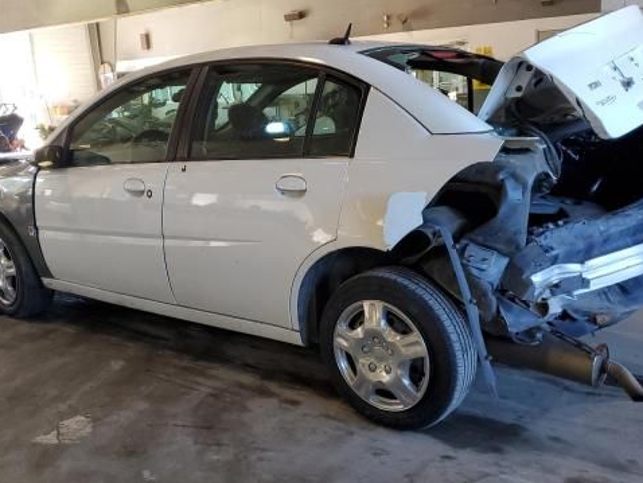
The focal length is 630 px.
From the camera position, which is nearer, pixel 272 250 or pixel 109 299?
pixel 272 250

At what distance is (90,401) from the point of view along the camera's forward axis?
3053mm

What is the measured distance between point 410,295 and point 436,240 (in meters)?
0.24

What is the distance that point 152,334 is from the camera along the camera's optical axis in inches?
152

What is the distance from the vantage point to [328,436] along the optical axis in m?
2.65

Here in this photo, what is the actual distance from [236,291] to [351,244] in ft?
2.35

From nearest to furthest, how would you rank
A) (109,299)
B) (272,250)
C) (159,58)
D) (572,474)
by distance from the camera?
(572,474) < (272,250) < (109,299) < (159,58)

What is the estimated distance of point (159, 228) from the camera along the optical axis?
3149 millimetres

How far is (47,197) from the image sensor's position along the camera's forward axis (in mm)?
3684

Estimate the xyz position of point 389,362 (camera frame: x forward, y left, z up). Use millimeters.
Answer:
(2589, -281, -500)

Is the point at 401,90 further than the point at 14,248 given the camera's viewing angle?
No

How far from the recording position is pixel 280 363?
339 centimetres

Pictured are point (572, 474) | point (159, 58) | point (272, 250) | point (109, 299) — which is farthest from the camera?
point (159, 58)

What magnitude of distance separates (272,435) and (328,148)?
125 centimetres

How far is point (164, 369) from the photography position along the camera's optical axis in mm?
3376

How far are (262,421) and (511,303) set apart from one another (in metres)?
1.20

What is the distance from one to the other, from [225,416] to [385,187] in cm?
128

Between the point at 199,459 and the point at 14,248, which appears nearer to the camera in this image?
the point at 199,459

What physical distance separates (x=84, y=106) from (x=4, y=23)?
9169mm

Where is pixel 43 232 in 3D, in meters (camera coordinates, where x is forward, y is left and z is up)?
(3.78, 1.67, 0.06)

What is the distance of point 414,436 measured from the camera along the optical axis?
103 inches

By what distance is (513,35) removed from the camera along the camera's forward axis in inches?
506

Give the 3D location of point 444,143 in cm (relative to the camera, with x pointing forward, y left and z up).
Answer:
(239, -47, 38)
